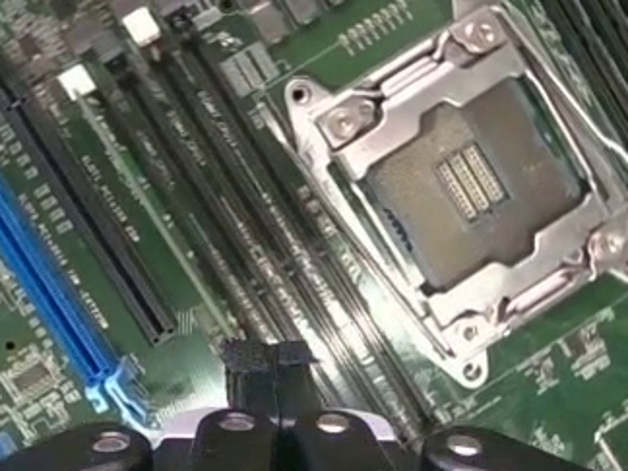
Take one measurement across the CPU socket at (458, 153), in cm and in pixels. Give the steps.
True size ≈ 8.3 cm
Edges: (395, 58), (558, 301)
Apparent size = √((558 − 395)² + (301 − 58)²) = 293 px
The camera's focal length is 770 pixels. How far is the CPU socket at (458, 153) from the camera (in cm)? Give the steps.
Distance = focal length × true size / apparent size = 770 × 8.3 / 293 = 21.8 cm
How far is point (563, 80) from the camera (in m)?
0.219
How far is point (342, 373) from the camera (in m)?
0.217
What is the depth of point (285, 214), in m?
0.215
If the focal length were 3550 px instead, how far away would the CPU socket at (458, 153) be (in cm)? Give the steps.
Distance = focal length × true size / apparent size = 3550 × 8.3 / 293 = 100.6 cm
